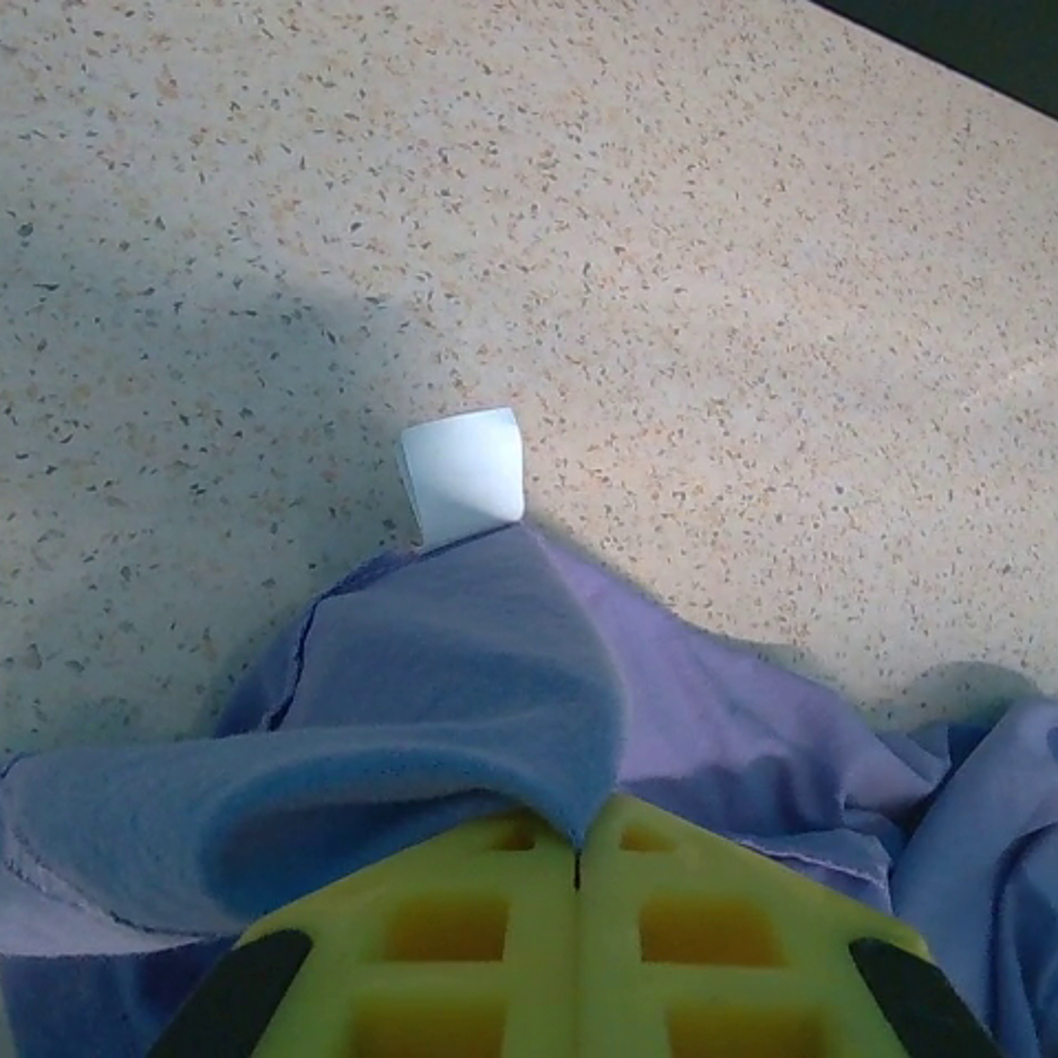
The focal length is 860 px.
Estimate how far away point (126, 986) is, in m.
0.194
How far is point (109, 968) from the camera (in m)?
0.194
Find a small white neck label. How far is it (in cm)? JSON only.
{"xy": [461, 472], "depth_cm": 21.0}
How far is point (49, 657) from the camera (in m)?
0.210
